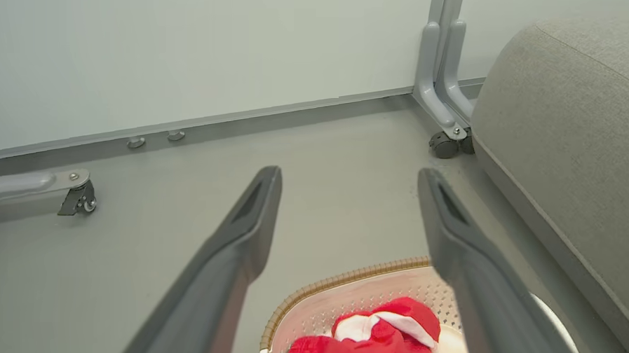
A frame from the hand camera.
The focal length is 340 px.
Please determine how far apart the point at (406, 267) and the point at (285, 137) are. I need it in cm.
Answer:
About 53.9 cm.
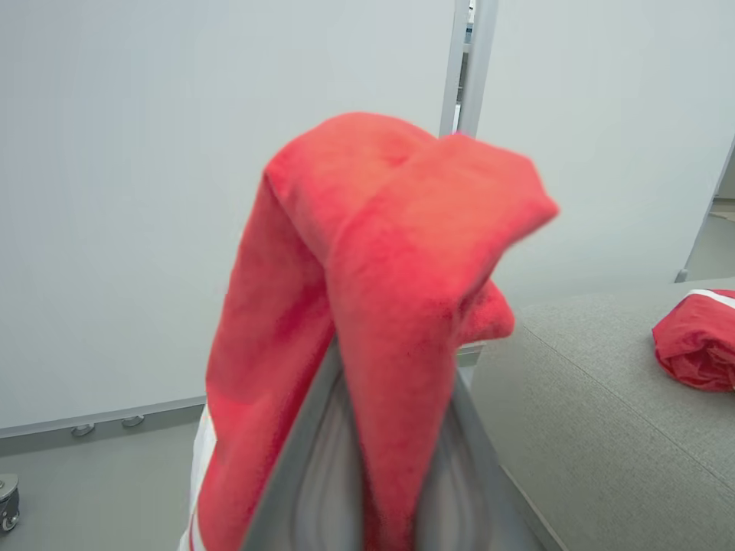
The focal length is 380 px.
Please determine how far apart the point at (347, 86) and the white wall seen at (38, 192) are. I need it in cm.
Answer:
About 51.0 cm.
